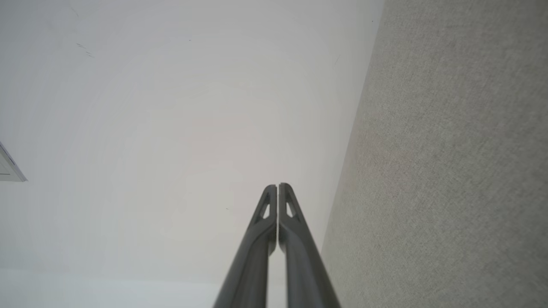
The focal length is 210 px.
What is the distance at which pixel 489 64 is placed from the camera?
0.444 feet

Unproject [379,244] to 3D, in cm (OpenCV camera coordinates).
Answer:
(13.3, 11.5, 26.2)

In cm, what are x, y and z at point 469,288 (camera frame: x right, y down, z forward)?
(14.0, 9.7, 14.3)

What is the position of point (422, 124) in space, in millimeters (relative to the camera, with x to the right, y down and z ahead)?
(141, -27, 197)

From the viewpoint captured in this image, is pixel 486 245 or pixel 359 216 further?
pixel 359 216

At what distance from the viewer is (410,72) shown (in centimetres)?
22.1

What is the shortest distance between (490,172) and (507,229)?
0.035 m

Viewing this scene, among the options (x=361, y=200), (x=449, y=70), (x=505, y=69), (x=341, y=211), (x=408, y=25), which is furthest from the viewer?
(x=341, y=211)

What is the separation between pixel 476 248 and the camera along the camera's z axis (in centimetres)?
14.0

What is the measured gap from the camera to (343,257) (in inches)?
15.46

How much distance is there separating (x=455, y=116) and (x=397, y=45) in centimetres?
13.8

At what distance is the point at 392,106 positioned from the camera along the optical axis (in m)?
0.254

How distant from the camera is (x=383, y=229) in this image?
25.3 centimetres

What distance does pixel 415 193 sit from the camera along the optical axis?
0.661 feet

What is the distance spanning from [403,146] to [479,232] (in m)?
0.107

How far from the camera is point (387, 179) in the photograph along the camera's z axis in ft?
0.830

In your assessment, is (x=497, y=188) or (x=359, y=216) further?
(x=359, y=216)

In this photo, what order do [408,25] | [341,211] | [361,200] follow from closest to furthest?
[408,25]
[361,200]
[341,211]

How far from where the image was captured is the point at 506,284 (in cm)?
12.0

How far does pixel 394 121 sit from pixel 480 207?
0.431 ft

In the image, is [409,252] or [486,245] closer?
[486,245]

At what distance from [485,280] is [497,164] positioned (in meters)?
0.078

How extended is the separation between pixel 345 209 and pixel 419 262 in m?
0.203
